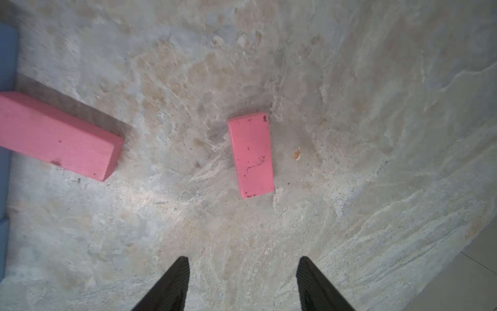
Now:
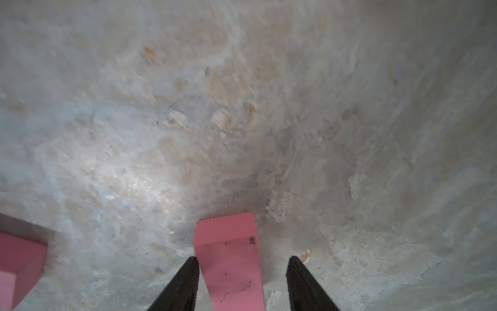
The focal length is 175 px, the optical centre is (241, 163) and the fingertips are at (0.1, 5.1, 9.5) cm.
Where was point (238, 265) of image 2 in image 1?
[256, 140]
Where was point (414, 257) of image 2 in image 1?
[369, 155]
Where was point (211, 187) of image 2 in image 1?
[235, 92]
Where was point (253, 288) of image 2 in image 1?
[266, 163]
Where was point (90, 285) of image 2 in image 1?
[148, 180]
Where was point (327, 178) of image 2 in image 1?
[306, 87]
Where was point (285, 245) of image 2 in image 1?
[284, 142]
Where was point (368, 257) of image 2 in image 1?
[339, 155]
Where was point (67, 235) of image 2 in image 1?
[139, 130]
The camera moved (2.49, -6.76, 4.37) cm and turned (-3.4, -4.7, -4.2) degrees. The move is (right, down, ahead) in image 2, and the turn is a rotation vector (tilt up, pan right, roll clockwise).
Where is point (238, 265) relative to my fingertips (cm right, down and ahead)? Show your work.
Match in image 1: (256, 140)
Lens distortion: small
Corrected for the turn = (256, 140) rotated by (3.4, 4.7, 4.2) degrees = (273, 131)
Disparity in y = 131 - 265 = -134 px
Pixels from centre = 131 - 163 = -32 px
Depth = (focal length * move down - pixels from centre * move ahead) / disparity = (175 * (-6.76) - (-32) * 4.37) / (-134) = (-1183 - (-139.84)) / (-134) = -1043.16 / (-134) = 7.8 cm
Right of the camera ≈ -0.1 cm
Down from the camera ≈ 4.2 cm
Offset = (right, down, depth) - fingertips = (-0.1, 4.2, 7.8) - (0.1, 5.1, 9.5) = (-0.2, -0.9, -1.7) cm
Between the fingers? maybe
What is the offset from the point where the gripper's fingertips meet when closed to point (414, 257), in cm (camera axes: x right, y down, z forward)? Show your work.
Match in image 1: (369, 155)
Lens distortion: small
Corrected for the turn = (369, 155) rotated by (3.4, 4.7, 4.2) degrees = (394, 154)
Disparity in y = 154 - 257 = -103 px
Pixels from centre = 154 - 163 = -9 px
Depth = (focal length * move down - pixels from centre * move ahead) / disparity = (175 * (-6.76) - (-9) * 4.37) / (-103) = (-1183 - (-39.33)) / (-103) = -1143.67 / (-103) = 11.1 cm
Right of the camera ≈ 11.1 cm
Down from the camera ≈ 5.5 cm
Offset = (right, down, depth) - fingertips = (11.1, 5.5, 11.1) - (0.1, 5.1, 9.5) = (11.0, 0.4, 1.6) cm
Between the fingers? no
